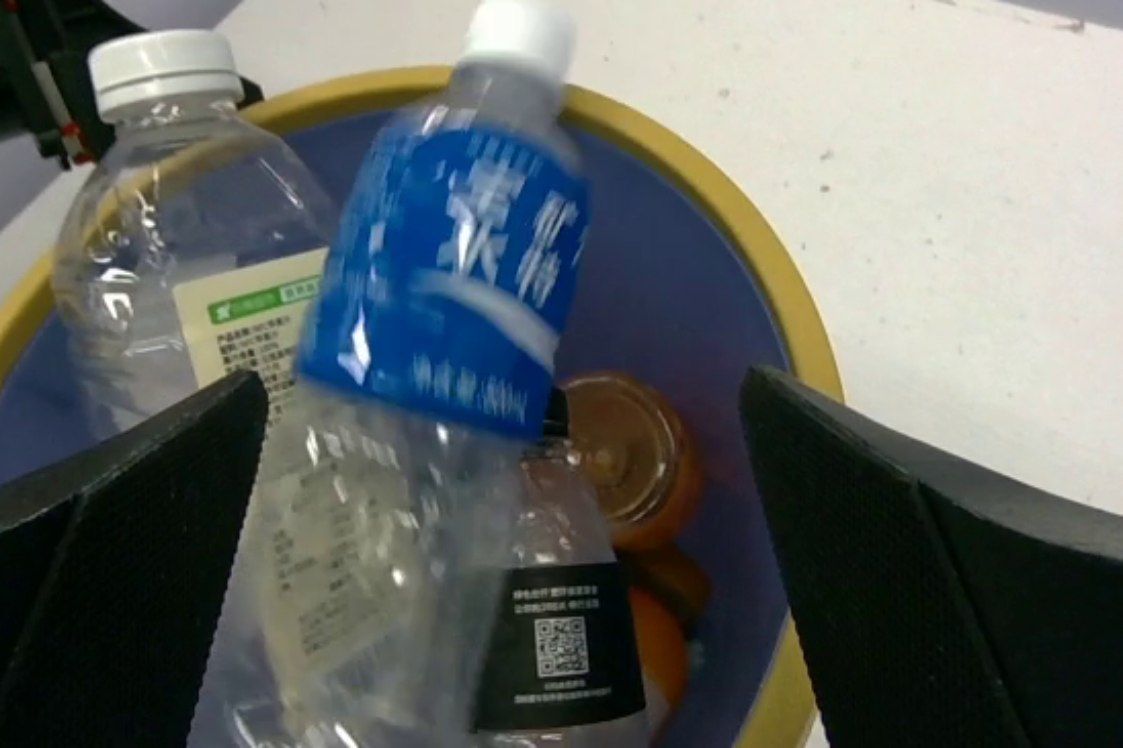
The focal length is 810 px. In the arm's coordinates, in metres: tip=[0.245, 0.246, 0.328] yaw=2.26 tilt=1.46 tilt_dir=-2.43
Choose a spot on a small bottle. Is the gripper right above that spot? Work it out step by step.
Small bottle: pixel (632, 441)
Spot straight below the gripper: (599, 548)
Error right in the picture ≈ 0.011 m
Error up in the picture ≈ 0.045 m
Picture right, in the arm's axes = (cos(yaw), sin(yaw)) = (cos(2.26), sin(2.26)) = (-0.636, 0.772)
Picture up, in the arm's axes = (-sin(yaw), cos(yaw)) = (-0.772, -0.636)
Move = error right × picture right + error up × picture up = 0.011 × (-0.636, 0.772) + 0.045 × (-0.772, -0.636) = (-0.042, -0.020) m
New position = tip + move = (0.245, 0.246) + (-0.042, -0.020) = (0.203, 0.226) m
Length of the move = √((-0.042)² + (-0.020)²) = 0.047 m
Lined up (within 0.02 m)? 0.047 ≥ 0.02, so no
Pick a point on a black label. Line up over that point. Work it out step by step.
Black label: pixel (564, 658)
Spot straight below the gripper: (599, 548)
Error right in the picture ≈ -0.012 m
Error up in the picture ≈ -0.033 m
Picture right, in the arm's axes = (cos(yaw), sin(yaw)) = (cos(2.26), sin(2.26)) = (-0.636, 0.772)
Picture up, in the arm's axes = (-sin(yaw), cos(yaw)) = (-0.772, -0.636)
Move = error right × picture right + error up × picture up = -0.012 × (-0.636, 0.772) + (-0.033) × (-0.772, -0.636) = (0.033, 0.012) m
New position = tip + move = (0.245, 0.246) + (0.033, 0.012) = (0.278, 0.258) m
Length of the move = √(0.033² + 0.012²) = 0.035 m
Lined up before moving (within 0.02 m)? 0.035 ≥ 0.02, so no
